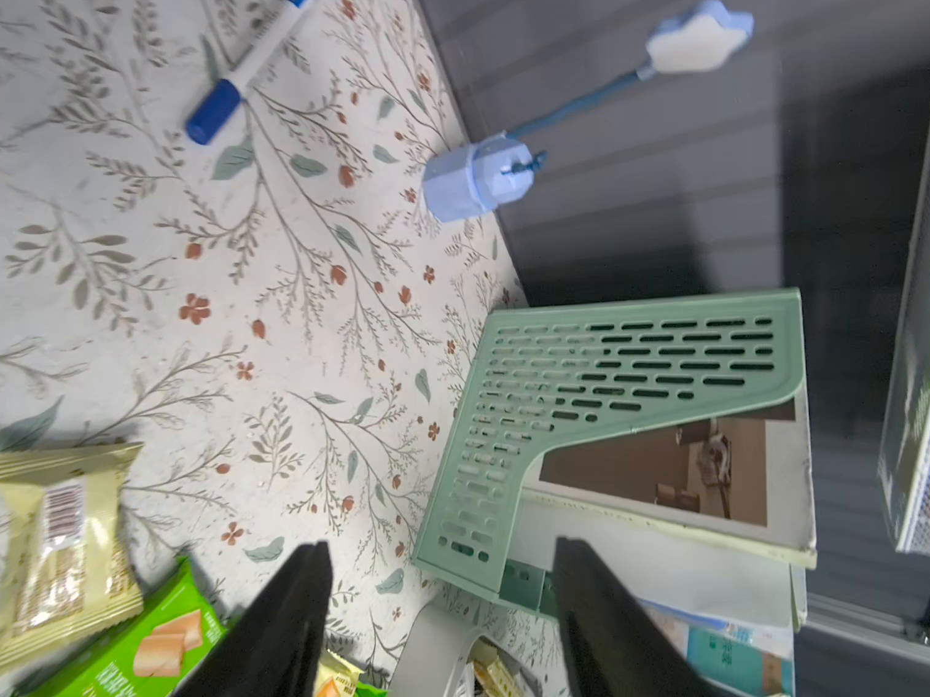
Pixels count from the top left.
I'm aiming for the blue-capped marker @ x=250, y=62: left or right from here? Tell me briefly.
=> Left, no doubt.
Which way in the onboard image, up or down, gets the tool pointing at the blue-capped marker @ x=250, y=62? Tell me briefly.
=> Looks like up.
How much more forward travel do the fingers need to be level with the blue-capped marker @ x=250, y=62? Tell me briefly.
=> Around 0.232 m forward.
